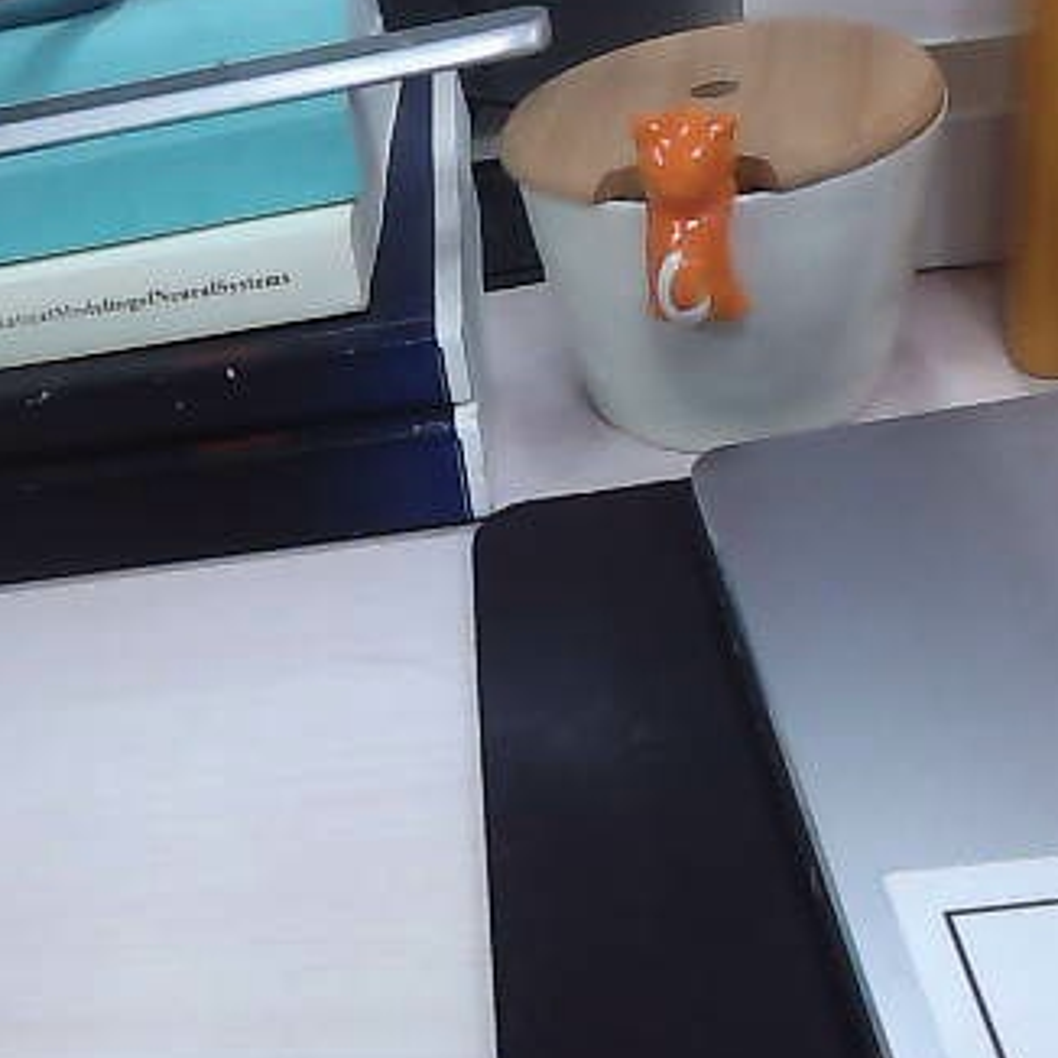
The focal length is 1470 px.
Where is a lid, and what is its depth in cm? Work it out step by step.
Position in the image: (825, 92)
Endpoints: (511, 122), (942, 94)
Span in pixels = sqrt((942 - 511)**2 + (122 - 94)**2) = 432 px
True span ~ 10.1 cm
Depth = focal length * true span / span in pixels = 1470 * 10.1 / 432 = 34.4 cm
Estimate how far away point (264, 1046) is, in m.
0.26
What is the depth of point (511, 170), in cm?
36.8
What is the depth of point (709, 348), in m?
0.35
